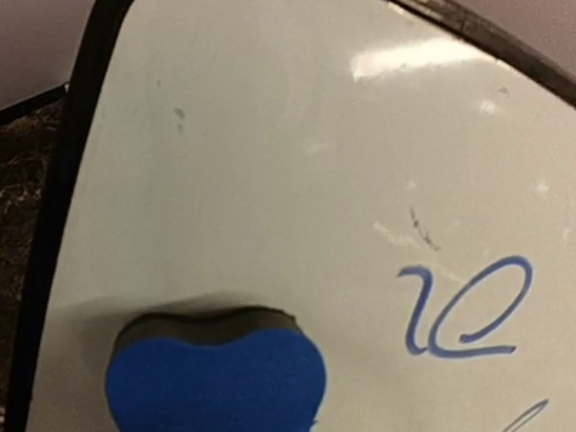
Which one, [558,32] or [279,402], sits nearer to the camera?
[279,402]

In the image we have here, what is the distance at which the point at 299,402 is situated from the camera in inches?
3.24

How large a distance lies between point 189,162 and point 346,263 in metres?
0.035

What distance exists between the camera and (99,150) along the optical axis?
0.079 meters

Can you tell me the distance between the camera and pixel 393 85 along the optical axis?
0.083 m

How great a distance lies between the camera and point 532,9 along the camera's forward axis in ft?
1.786

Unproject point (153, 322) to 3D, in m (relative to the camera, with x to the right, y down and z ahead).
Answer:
(-0.024, 0.019, 0.085)

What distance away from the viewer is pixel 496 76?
0.086 meters

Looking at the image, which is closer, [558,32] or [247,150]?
[247,150]

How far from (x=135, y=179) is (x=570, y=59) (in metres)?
0.643

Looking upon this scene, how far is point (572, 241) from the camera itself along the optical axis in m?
0.104

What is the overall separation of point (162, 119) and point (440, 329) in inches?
2.87

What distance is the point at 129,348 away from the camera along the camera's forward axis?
0.075m

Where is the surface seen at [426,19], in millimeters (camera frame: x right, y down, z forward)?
(25, -34, 80)

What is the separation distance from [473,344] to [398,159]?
0.050 m

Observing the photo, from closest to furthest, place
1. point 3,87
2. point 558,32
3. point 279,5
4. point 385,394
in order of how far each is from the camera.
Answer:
point 279,5 < point 385,394 < point 3,87 < point 558,32

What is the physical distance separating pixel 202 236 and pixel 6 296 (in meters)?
0.265

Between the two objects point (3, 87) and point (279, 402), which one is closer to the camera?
point (279, 402)

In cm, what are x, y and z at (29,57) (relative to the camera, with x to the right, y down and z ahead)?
(-22.7, -14.4, 38.0)

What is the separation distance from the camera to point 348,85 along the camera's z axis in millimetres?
82

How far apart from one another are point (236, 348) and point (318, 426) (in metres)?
0.043

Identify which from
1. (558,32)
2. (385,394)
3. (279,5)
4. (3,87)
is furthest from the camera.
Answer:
(558,32)

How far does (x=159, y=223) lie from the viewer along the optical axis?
0.277ft
